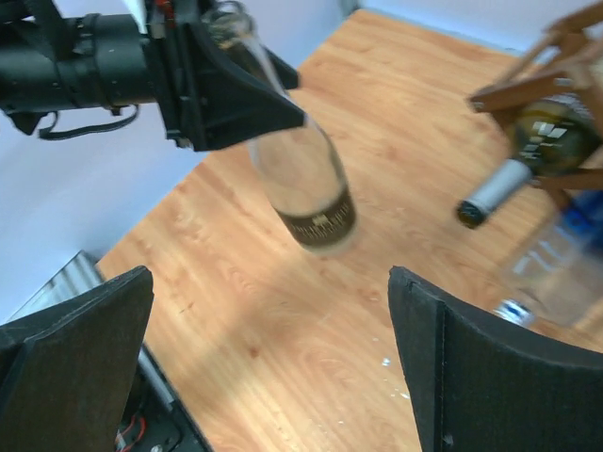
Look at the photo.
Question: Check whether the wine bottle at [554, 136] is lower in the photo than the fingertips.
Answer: no

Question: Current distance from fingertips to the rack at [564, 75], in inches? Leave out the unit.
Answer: 11.9

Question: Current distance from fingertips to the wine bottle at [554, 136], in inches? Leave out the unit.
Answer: 13.0

